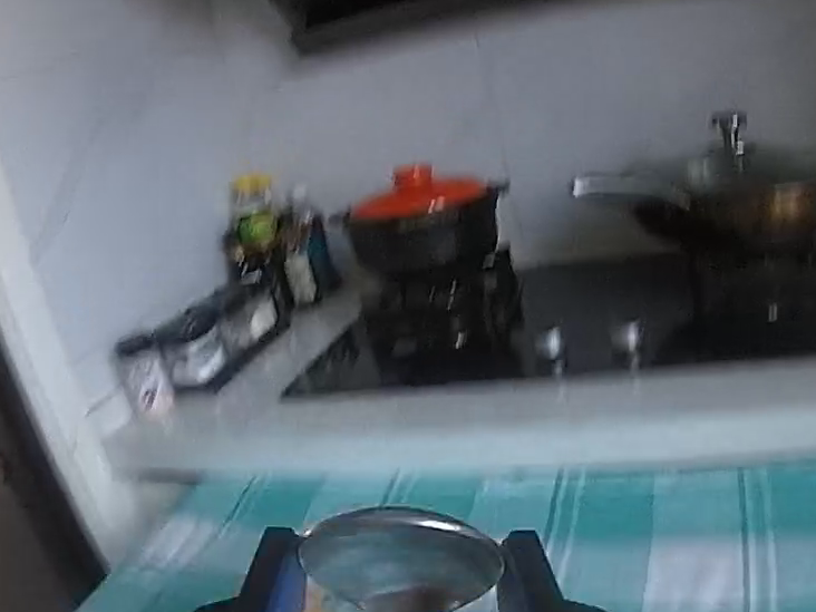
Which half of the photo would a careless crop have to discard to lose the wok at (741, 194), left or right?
right
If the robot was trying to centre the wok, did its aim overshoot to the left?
yes
